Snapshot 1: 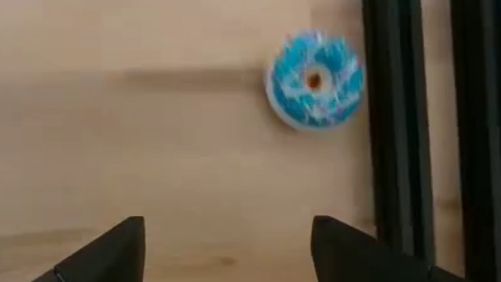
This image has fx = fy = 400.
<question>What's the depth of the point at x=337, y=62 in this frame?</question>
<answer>~211 mm.</answer>
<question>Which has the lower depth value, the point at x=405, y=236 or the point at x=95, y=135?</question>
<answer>The point at x=95, y=135.</answer>
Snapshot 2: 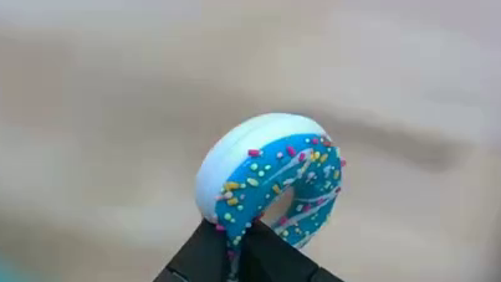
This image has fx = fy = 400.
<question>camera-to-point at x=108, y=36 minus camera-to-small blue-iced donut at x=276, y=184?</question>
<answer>~75 mm.</answer>
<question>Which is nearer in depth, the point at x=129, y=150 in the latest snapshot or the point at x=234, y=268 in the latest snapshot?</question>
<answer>The point at x=234, y=268 in the latest snapshot.</answer>
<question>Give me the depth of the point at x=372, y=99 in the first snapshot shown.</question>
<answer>~233 mm.</answer>
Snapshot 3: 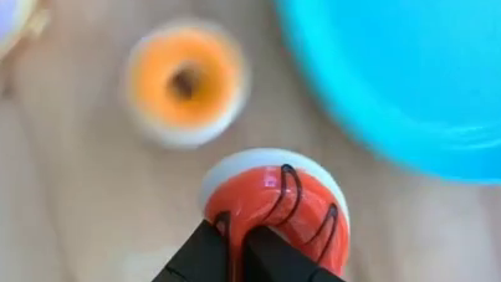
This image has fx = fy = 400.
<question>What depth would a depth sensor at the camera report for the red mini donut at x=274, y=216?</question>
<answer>~97 mm.</answer>
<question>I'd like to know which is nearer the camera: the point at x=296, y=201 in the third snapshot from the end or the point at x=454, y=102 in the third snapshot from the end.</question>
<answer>The point at x=296, y=201 in the third snapshot from the end.</answer>
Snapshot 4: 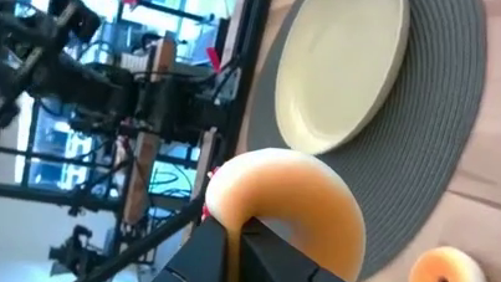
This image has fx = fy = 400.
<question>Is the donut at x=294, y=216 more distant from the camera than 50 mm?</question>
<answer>Yep.</answer>
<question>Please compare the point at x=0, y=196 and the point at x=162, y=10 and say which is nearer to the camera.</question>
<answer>The point at x=0, y=196.</answer>
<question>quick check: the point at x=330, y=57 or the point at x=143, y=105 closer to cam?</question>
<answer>The point at x=330, y=57.</answer>
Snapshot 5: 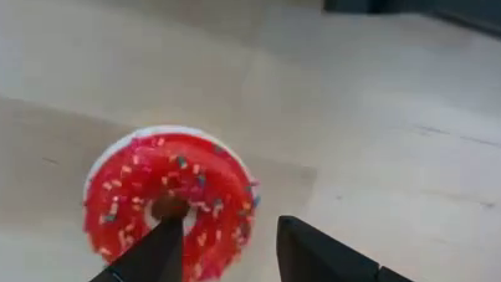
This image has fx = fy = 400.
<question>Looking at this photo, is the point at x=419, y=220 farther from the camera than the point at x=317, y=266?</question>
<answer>Yep.</answer>
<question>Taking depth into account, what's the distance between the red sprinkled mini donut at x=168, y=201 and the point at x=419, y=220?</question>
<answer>~92 mm.</answer>
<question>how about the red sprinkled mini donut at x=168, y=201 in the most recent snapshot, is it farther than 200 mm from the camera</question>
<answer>Nope.</answer>
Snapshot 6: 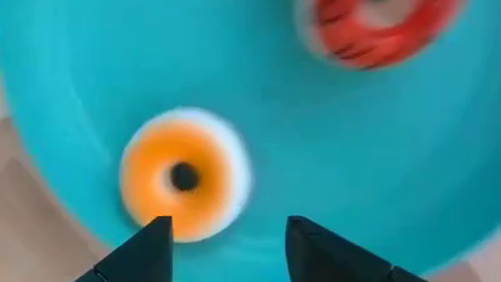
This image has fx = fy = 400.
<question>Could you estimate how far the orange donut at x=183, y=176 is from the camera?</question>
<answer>~147 mm.</answer>
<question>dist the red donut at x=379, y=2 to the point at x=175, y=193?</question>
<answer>~92 mm.</answer>
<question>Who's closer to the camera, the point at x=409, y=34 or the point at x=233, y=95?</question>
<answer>The point at x=409, y=34.</answer>
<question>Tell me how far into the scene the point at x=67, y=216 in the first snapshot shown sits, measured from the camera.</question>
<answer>~181 mm.</answer>
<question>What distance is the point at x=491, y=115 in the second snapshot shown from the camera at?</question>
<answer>~195 mm.</answer>
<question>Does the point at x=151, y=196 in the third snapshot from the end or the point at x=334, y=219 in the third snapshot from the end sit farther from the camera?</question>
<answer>The point at x=151, y=196 in the third snapshot from the end.</answer>
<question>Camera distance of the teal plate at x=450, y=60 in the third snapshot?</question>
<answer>~214 mm.</answer>
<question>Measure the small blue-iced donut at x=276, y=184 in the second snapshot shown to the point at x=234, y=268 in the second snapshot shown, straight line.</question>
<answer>~22 mm.</answer>
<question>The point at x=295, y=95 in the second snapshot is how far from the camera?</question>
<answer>~187 mm.</answer>
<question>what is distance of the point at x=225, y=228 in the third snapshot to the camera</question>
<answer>~94 mm.</answer>
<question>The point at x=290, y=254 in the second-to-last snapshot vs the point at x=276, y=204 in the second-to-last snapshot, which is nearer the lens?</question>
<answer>The point at x=290, y=254 in the second-to-last snapshot.</answer>
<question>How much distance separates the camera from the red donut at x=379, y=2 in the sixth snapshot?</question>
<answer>~134 mm.</answer>
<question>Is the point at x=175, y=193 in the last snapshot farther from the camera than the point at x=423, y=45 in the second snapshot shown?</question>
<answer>Nope.</answer>
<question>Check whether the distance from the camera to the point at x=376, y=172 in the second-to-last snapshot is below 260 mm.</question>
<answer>Yep.</answer>
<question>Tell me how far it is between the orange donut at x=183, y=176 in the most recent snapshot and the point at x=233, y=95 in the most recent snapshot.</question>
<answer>~37 mm.</answer>
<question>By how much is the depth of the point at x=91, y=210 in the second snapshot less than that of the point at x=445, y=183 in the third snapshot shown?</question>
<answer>41 mm.</answer>
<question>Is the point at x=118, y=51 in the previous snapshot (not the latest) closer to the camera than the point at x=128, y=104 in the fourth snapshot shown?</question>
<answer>Yep.</answer>
